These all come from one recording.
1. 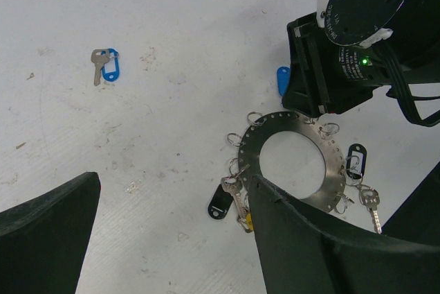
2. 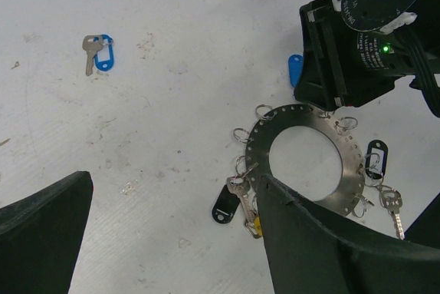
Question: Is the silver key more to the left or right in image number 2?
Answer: left

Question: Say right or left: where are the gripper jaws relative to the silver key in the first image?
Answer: right

